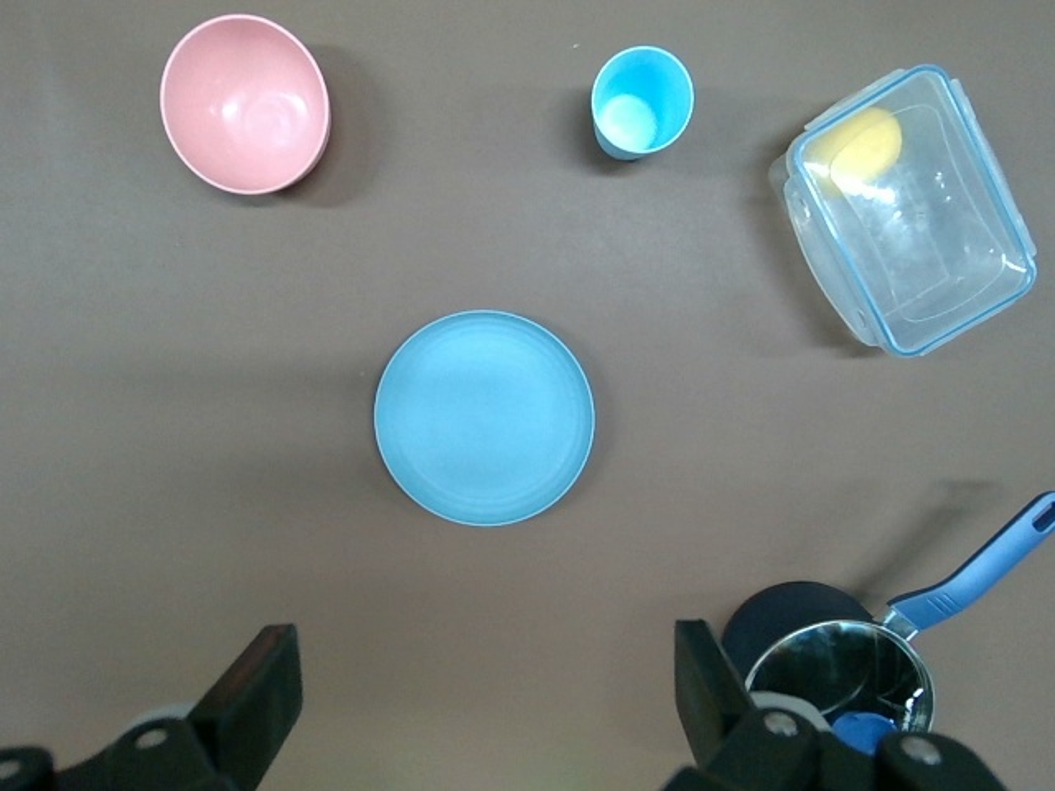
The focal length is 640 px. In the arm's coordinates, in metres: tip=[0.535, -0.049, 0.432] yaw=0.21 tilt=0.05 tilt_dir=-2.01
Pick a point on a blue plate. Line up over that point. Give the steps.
Blue plate: at (485, 402)
Where the gripper would land: (529, 388)
Error right in the picture ≈ -0.042 m
Error up in the picture ≈ -0.014 m
Picture right, in the arm's axes = (cos(yaw), sin(yaw)) = (cos(0.21), sin(0.21)) = (0.978, 0.208)
Picture up, in the arm's axes = (-sin(yaw), cos(yaw)) = (-0.208, 0.978)
Move = error right × picture right + error up × picture up = -0.042 × (0.978, 0.208) + (-0.014) × (-0.208, 0.978) = (-0.038, -0.022) m
Goal = tip + move = (0.535, -0.049) + (-0.038, -0.022) = (0.497, -0.071) m
Distance to move = √((-0.038)² + (-0.022)²) = 0.044 m
Lined up to begin with (within 0.02 m)? 0.044 ≥ 0.02, so no
